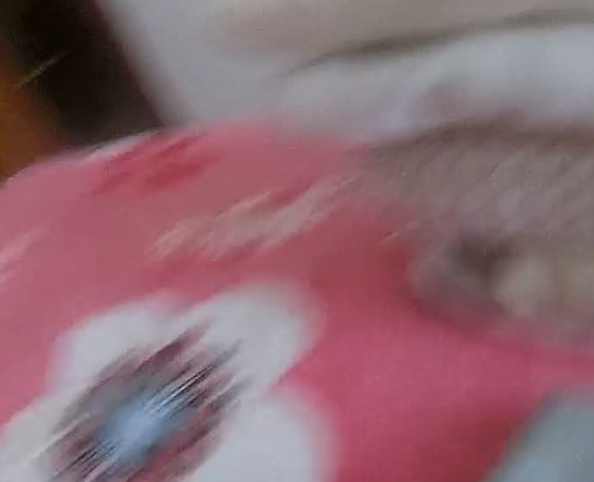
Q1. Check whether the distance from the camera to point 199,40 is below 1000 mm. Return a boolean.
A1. False

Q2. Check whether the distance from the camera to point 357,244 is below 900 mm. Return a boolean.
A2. True

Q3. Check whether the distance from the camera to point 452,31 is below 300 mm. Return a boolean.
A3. True

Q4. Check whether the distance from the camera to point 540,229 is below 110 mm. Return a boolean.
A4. False

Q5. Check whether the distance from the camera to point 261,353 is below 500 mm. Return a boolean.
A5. True

